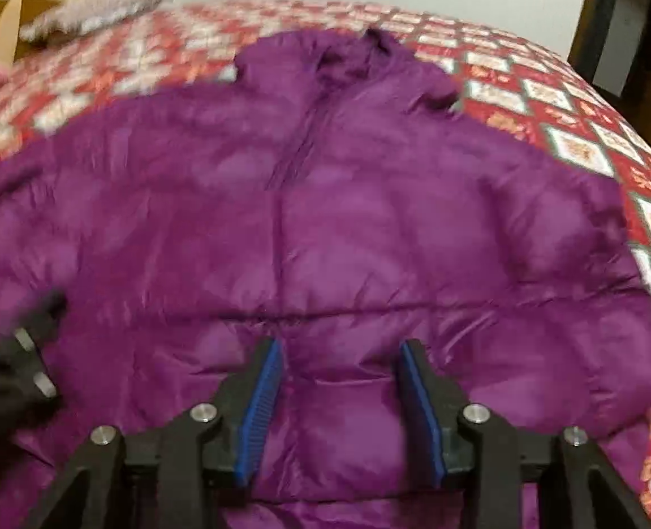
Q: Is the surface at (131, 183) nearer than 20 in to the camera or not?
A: yes
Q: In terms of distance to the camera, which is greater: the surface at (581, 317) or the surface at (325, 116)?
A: the surface at (325, 116)
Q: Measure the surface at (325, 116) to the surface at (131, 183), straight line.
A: 6.0 in
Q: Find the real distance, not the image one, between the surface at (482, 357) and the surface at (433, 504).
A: 2.5 in
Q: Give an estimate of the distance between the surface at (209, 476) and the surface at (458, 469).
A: 2.1 in
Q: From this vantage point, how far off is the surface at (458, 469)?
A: 2.4 in
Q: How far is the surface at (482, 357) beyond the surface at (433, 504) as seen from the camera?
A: 1.5 in
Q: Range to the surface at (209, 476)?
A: 2.4 in
